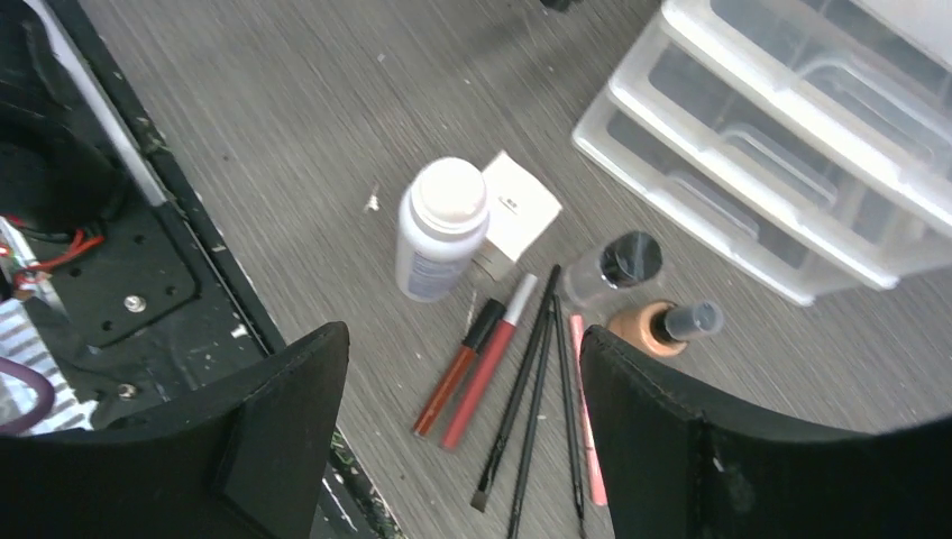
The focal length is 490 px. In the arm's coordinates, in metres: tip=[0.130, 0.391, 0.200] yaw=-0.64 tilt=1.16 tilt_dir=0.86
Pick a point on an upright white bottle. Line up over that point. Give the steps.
Upright white bottle: at (441, 229)
Going straight down, the gripper lands at: (420, 379)
Gap right in the image ≈ -0.002 m
Gap up in the image ≈ 0.052 m
Image right, in the arm's axes = (cos(yaw), sin(yaw)) = (cos(-0.64), sin(-0.64)) = (0.802, -0.597)
Image up, in the arm's axes = (-sin(yaw), cos(yaw)) = (0.597, 0.802)
Move = gap right × image right + gap up × image up = -0.002 × (0.802, -0.597) + 0.052 × (0.597, 0.802) = (0.029, 0.043) m
Target = tip + move = (0.130, 0.391) + (0.029, 0.043) = (0.159, 0.434) m
Distance to move = √(0.029² + 0.043²) = 0.052 m
Lined up before the move (within 0.02 m)? 0.052 ≥ 0.02, so no
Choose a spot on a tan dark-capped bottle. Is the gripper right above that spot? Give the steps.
Tan dark-capped bottle: at (662, 327)
Going straight down, the gripper lands at: (420, 379)
Gap right in the image ≈ 0.143 m
Gap up in the image ≈ 0.029 m
Image right, in the arm's axes = (cos(yaw), sin(yaw)) = (cos(-0.64), sin(-0.64)) = (0.802, -0.597)
Image up, in the arm's axes = (-sin(yaw), cos(yaw)) = (0.597, 0.802)
Move = gap right × image right + gap up × image up = 0.143 × (0.802, -0.597) + 0.029 × (0.597, 0.802) = (0.132, -0.062) m
Target = tip + move = (0.130, 0.391) + (0.132, -0.062) = (0.262, 0.329) m
Distance to move = √(0.132² + (-0.062)²) = 0.146 m
Lined up (within 0.02 m)? 0.146 ≥ 0.02, so no
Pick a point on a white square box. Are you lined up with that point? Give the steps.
White square box: at (518, 208)
Going straight down, the gripper lands at: (420, 379)
Gap right in the image ≈ 0.056 m
Gap up in the image ≈ 0.105 m
Image right, in the arm's axes = (cos(yaw), sin(yaw)) = (cos(-0.64), sin(-0.64)) = (0.802, -0.597)
Image up, in the arm's axes = (-sin(yaw), cos(yaw)) = (0.597, 0.802)
Move = gap right × image right + gap up × image up = 0.056 × (0.802, -0.597) + 0.105 × (0.597, 0.802) = (0.108, 0.051) m
Target = tip + move = (0.130, 0.391) + (0.108, 0.051) = (0.238, 0.442) m
Distance to move = √(0.108² + 0.051²) = 0.119 m
Lined up (within 0.02 m)? 0.119 ≥ 0.02, so no
